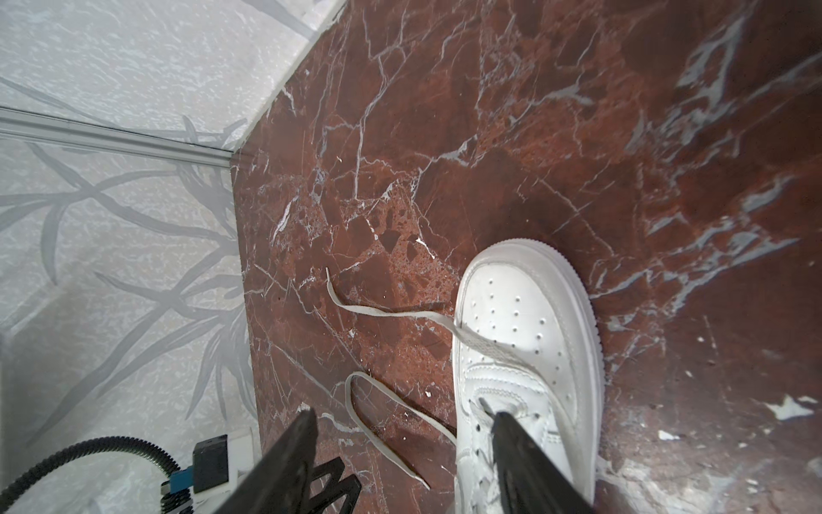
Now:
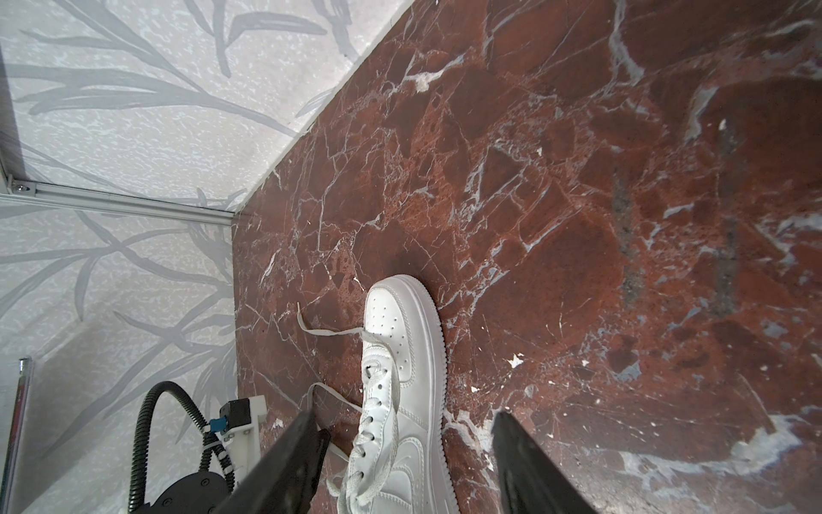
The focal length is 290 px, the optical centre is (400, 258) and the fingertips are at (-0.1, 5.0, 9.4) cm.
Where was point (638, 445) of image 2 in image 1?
out of view
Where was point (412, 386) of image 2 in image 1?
[578, 433]
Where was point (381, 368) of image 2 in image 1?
[528, 412]
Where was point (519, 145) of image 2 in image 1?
out of view
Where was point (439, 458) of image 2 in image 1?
out of view
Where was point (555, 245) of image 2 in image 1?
out of view
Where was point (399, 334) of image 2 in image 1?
[552, 349]
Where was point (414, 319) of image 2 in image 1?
[572, 320]
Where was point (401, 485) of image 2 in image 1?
out of view
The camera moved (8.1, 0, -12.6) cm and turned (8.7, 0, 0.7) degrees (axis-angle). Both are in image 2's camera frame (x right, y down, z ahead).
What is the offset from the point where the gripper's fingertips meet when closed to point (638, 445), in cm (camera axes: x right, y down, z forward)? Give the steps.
Match in image 1: out of view, so can't triangulate
Depth by eye ≈ 19.0 cm
Right of the camera ≈ 15.7 cm
Down from the camera ≈ 11.4 cm
From the fingertips = (right, down, depth) - fingertips = (15.7, 11.4, 19.0) - (-0.1, 5.0, 9.4) = (15.8, 6.4, 9.6) cm
If I closed now, would that point be between the fingertips? no
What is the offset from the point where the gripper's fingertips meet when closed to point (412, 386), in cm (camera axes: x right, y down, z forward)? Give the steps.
Match in image 1: (578, 433)
Lens distortion: small
Without the rotation = (578, 433) rotated by (-8.7, 0, -0.7) degrees = (601, 497)
Shift in x = 601 - 412 = 189 px
Pixels from centre = 601 - 400 = 201 px
Depth = (focal length · move right - pixels from centre · move ahead) / shift = (290 · 8.1 - 201 · (-12.6)) / 189 = (2349 - (-2532.6)) / 189 = 4881.6 / 189 = 25.8 cm
Right of the camera ≈ 1.1 cm
Down from the camera ≈ 10.6 cm
From the fingertips = (right, down, depth) - fingertips = (1.1, 10.6, 25.8) - (-0.1, 5.0, 9.4) = (1.2, 5.6, 16.4) cm
If I closed now, would that point be between the fingertips? no
